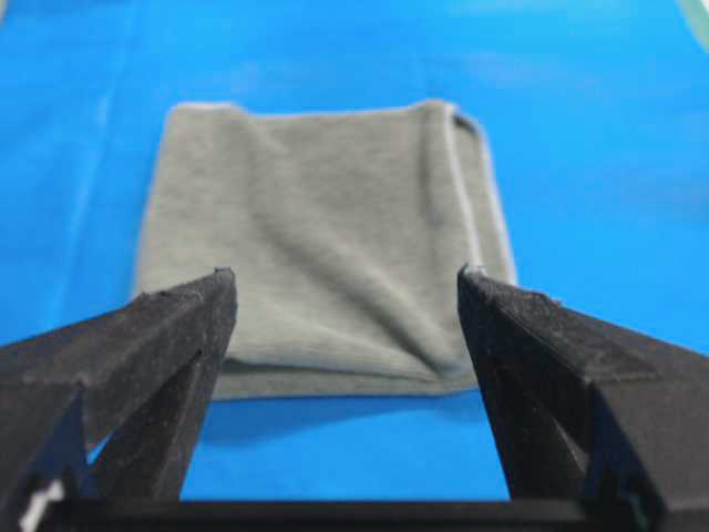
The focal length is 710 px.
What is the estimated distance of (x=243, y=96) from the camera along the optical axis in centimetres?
59.5

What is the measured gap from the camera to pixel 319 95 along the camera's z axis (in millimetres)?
587

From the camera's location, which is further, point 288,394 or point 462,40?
point 462,40

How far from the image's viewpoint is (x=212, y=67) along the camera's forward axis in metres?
0.625

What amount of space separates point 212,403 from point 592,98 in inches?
14.87

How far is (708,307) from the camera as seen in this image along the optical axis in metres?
0.424

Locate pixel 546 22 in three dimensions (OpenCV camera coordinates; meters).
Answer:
(0.183, -0.214, 0.629)

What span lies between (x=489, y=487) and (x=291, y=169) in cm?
25.9

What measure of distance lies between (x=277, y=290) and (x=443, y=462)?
146 millimetres

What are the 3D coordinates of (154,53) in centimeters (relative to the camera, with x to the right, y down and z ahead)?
(-17.2, -19.0, 64.5)

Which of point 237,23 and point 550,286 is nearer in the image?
point 550,286

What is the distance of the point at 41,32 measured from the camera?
682 mm

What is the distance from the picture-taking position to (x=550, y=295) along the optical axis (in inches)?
17.32

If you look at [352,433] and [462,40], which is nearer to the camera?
[352,433]

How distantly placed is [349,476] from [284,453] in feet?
0.126

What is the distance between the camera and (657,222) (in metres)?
0.471

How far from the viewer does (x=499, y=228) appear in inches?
18.07

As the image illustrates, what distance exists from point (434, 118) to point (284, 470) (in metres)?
0.279

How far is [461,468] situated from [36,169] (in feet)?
1.306

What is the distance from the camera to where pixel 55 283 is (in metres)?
0.476

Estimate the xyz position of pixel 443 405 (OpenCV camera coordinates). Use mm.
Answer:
(58, 81, 399)
